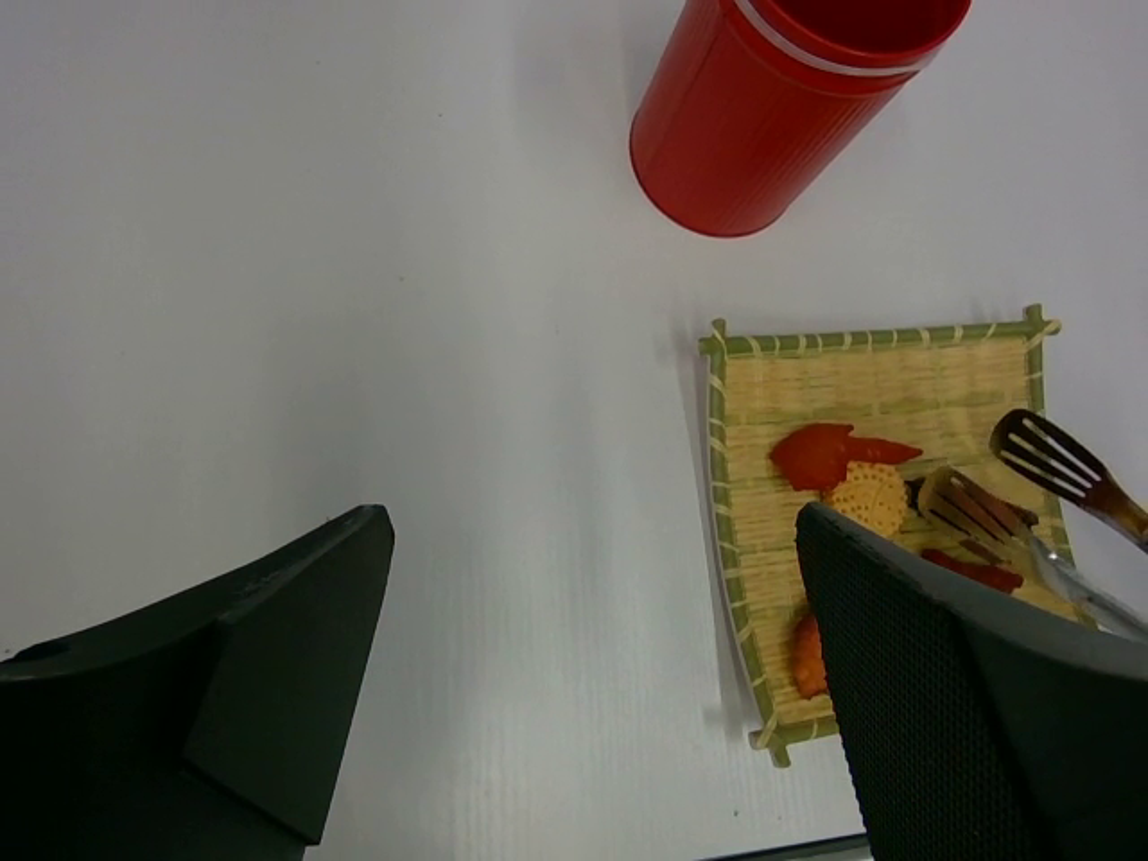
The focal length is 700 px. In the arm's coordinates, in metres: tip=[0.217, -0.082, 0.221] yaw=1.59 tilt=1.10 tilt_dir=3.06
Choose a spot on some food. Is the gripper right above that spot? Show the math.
Food: at (808, 662)
Going straight down, the gripper lands at: (510, 559)
Offset right in the image ≈ 0.146 m
Offset up in the image ≈ -0.050 m
Image right, in the arm's axes = (cos(yaw), sin(yaw)) = (cos(1.59), sin(1.59)) = (-0.019, 1.000)
Image up, in the arm's axes = (-sin(yaw), cos(yaw)) = (-1.000, -0.019)
Move = offset right · image right + offset up · image up = 0.146 · (-0.019, 1.000) + (-0.050) · (-1.000, -0.019) = (0.047, 0.147) m
Goal = tip + move = (0.217, -0.082) + (0.047, 0.147) = (0.264, 0.065) m
Distance to move = √(0.047² + 0.147²) = 0.154 m
Lined up (within 0.02 m)? 0.154 ≥ 0.02, so no
